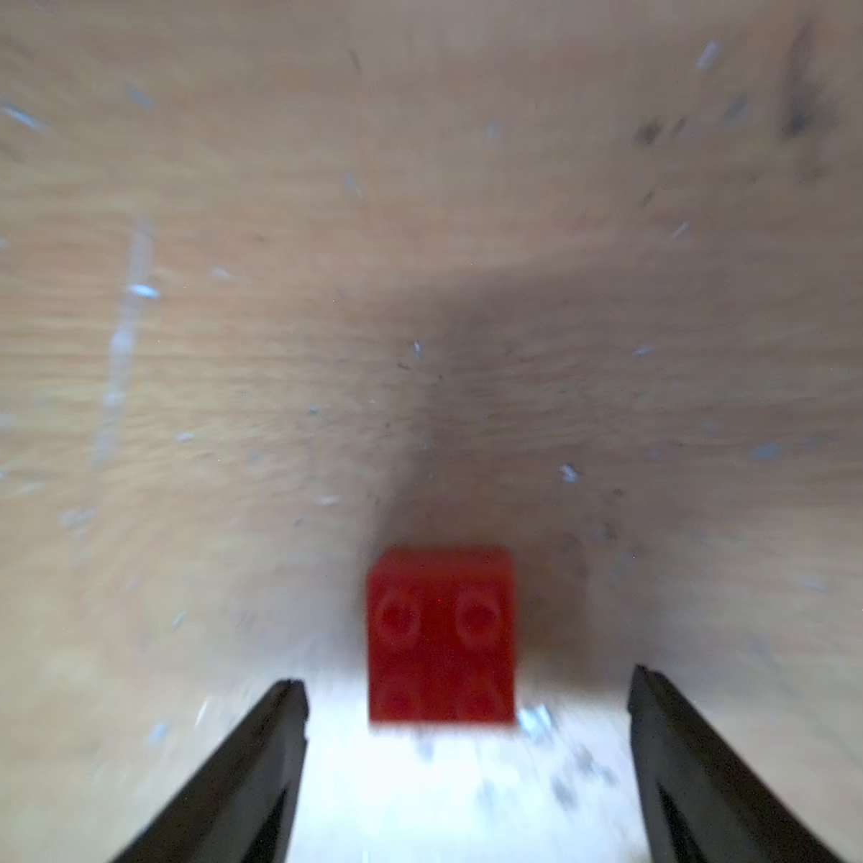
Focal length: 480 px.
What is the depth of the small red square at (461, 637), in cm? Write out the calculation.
Actual size: about 3.1 cm
Edge pixels: (367, 637), (516, 637)
Apparent size = 516 - 367 = 149 px
Distance from the camera = focal length * actual size / apparent size = 480 * 3.1 / 149 = 10.0 cm
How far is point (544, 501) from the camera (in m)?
0.119
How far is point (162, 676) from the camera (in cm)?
12.3
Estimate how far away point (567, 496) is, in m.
0.118
